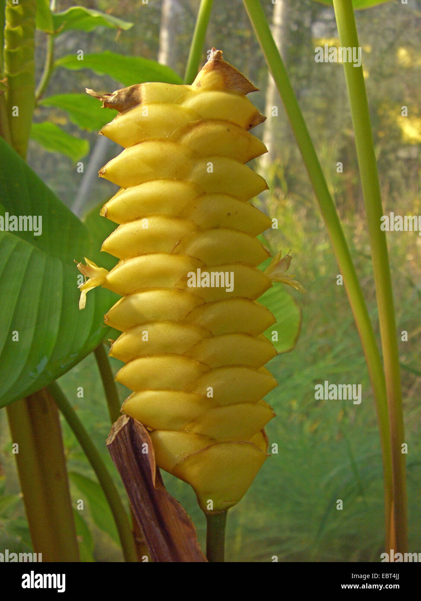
The dried brown leaf sheath or the green leaf @ <121, 67>, farther from camera?
[1] the dried brown leaf sheath
[2] the green leaf
-> [2]
Out of the green stem @ <98, 472> and the small yellow flower @ <92, 280>, which one is the farther away?
[1] the small yellow flower
[2] the green stem
-> [2]
Could you estimate how far the brown dried bract tip @ <223, 75> is from the camera?
[1] 435 mm
[2] 184 mm
[3] 283 mm
-> [3]
